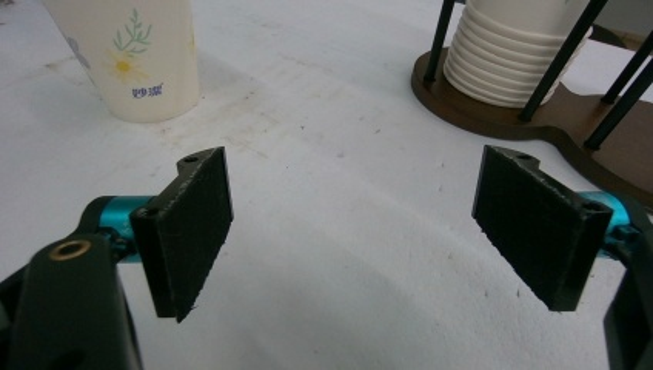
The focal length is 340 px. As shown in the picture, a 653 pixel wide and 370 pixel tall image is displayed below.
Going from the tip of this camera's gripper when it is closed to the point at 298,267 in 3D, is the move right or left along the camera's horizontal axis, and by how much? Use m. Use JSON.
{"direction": "left", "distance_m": 0.020}

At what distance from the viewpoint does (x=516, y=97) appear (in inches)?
7.89

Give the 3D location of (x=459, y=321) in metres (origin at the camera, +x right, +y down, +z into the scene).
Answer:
(0.050, 0.051, 0.124)

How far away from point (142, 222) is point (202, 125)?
138mm

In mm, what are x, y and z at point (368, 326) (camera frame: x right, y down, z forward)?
(15, 51, 120)

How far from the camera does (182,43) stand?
17.4cm

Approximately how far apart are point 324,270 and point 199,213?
0.214 feet

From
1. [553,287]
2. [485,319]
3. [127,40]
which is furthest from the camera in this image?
[127,40]

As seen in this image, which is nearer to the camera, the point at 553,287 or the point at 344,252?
the point at 553,287

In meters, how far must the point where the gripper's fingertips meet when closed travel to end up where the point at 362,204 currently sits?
0.048

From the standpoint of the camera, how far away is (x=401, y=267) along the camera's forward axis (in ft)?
0.452

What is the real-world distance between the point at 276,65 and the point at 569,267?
0.224 m

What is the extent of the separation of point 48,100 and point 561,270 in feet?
0.849

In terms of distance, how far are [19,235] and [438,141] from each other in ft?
0.678

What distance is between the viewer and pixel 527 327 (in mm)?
124

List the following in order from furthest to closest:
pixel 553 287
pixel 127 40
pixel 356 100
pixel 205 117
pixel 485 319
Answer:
pixel 356 100, pixel 205 117, pixel 127 40, pixel 485 319, pixel 553 287

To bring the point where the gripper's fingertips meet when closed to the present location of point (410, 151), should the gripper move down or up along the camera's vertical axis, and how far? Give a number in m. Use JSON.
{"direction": "up", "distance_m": 0.025}

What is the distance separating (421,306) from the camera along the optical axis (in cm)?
12.7

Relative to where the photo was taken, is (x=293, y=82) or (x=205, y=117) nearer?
(x=205, y=117)

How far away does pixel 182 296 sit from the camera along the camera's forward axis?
0.074 m

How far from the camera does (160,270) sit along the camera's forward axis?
6.8 cm

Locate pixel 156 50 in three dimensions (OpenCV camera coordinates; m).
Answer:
(-0.084, -0.066, 0.164)

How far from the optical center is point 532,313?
12.8 cm

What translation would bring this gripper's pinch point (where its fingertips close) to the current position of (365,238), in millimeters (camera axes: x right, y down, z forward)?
(8, 17, 34)

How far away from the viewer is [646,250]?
65 millimetres

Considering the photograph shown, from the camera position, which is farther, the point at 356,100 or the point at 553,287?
the point at 356,100
